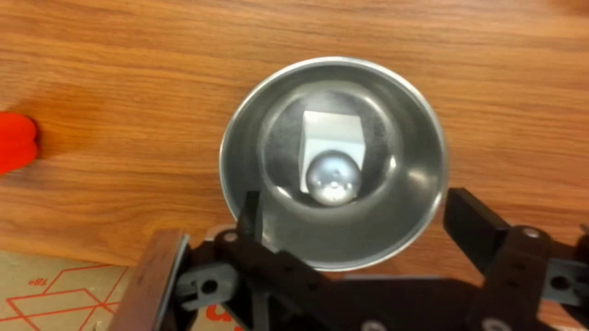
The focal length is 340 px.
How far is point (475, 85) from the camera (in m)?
0.202
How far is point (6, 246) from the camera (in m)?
0.270
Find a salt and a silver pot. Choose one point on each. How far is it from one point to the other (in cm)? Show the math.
Salt: pixel (332, 127), depth ≈ 19.5 cm
Silver pot: pixel (390, 225), depth ≈ 20.2 cm
Difference in the image plane ≈ 6.8 cm
Depth difference = 20.2 - 19.5 = 0.7 cm
Total distance = √(difference in the image plane² + depth difference²) = √(6.8² + 0.7²) = 6.8 cm
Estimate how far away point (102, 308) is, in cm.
27.7
